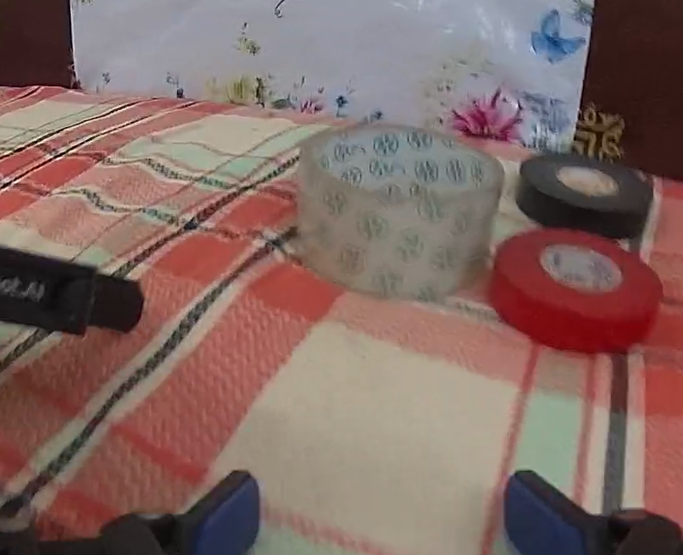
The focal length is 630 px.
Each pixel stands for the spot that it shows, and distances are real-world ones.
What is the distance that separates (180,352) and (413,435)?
84mm

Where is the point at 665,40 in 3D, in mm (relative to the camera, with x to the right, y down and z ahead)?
(216, -168, 368)

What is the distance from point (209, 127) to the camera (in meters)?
0.425

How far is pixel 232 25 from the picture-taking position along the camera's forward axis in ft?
1.634

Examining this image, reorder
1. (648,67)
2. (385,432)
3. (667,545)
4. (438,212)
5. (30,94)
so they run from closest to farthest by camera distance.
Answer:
(667,545), (385,432), (438,212), (648,67), (30,94)

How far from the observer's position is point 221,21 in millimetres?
500

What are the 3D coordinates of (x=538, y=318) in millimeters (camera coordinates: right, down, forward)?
(73, 15, 227)

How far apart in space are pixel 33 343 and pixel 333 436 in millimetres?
116

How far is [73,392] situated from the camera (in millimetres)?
189

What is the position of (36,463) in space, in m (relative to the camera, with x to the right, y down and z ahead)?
(-0.089, 0.051, 0.161)

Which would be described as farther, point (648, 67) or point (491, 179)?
point (648, 67)

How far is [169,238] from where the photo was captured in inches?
11.13

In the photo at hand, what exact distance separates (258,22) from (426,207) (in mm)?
327

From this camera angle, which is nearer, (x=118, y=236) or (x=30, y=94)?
(x=118, y=236)

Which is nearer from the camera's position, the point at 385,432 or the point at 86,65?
the point at 385,432

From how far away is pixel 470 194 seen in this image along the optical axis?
0.238 metres

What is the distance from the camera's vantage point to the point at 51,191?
1.092 ft

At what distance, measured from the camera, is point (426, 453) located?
0.575ft

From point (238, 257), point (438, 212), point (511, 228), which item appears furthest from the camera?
point (511, 228)

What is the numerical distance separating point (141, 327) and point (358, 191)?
0.095 metres

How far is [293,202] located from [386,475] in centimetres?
18.0

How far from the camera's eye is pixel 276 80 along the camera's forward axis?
1.656 feet

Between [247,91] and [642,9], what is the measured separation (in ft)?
1.050
